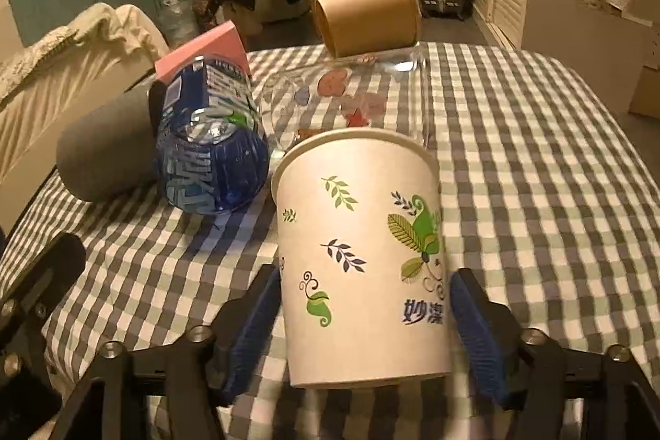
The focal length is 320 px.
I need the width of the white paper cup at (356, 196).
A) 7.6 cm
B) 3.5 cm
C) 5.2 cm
C)
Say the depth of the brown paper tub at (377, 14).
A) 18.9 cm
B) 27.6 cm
B)
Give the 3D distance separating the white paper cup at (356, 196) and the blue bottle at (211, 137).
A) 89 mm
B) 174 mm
A)
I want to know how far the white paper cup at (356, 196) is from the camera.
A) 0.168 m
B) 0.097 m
B)
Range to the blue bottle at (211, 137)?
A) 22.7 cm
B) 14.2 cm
B)
